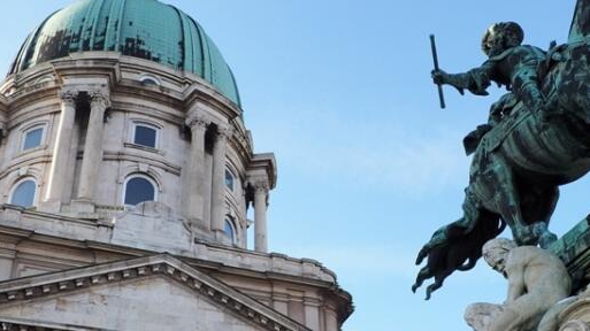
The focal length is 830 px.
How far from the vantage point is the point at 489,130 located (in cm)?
613

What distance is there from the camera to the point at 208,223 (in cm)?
4099

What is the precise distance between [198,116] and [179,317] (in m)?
17.5

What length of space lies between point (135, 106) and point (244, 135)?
6.83m

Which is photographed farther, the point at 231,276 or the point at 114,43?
the point at 114,43

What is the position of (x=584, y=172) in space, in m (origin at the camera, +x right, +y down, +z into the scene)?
(2.04, 0.05, 5.67)

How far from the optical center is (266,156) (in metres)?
48.6

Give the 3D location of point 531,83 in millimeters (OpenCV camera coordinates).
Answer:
(1628, -566, 5563)

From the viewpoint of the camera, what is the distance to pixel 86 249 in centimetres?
3242

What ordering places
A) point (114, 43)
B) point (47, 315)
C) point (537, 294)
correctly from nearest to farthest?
point (537, 294) < point (47, 315) < point (114, 43)

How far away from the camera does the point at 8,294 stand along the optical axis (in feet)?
85.6

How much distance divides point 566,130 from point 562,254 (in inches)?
34.1

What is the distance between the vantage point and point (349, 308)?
1409 inches

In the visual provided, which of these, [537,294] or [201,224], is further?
[201,224]

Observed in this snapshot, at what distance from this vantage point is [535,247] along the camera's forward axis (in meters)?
4.77

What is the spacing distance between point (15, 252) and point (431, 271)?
1080 inches

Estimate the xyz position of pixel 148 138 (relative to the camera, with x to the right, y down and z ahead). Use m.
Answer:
(-7.53, -1.40, 43.65)

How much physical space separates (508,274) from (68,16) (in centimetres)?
4808

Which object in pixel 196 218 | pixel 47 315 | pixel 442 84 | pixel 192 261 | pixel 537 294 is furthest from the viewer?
pixel 196 218

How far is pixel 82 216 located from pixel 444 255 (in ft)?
104

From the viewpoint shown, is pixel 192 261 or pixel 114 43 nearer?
pixel 192 261

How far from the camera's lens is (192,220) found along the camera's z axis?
3938 centimetres

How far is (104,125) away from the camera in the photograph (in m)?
42.3
